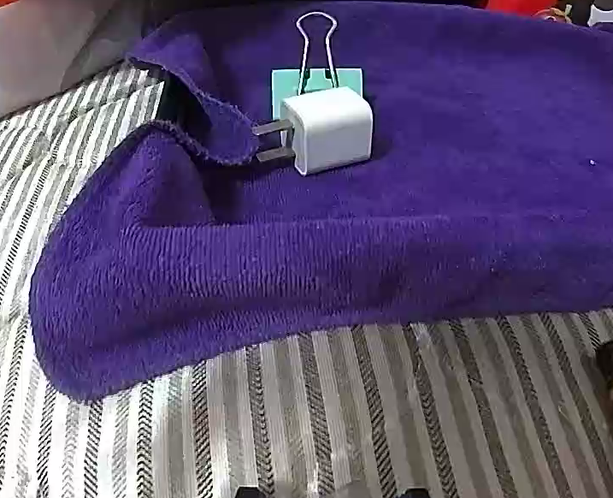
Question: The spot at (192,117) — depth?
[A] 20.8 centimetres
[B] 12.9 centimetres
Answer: [A] 20.8 centimetres

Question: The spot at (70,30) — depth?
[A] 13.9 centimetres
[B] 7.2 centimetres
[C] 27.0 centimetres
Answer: [C] 27.0 centimetres

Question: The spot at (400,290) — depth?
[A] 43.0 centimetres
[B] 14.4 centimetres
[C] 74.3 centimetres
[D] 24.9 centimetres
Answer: [B] 14.4 centimetres

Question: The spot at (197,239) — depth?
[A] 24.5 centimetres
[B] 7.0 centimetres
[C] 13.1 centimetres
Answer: [C] 13.1 centimetres

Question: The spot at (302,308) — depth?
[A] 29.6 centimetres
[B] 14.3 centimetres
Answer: [B] 14.3 centimetres

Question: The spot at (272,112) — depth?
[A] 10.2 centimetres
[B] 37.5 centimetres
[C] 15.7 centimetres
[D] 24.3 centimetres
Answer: [D] 24.3 centimetres

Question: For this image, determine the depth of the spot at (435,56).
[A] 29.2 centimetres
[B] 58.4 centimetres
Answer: [A] 29.2 centimetres

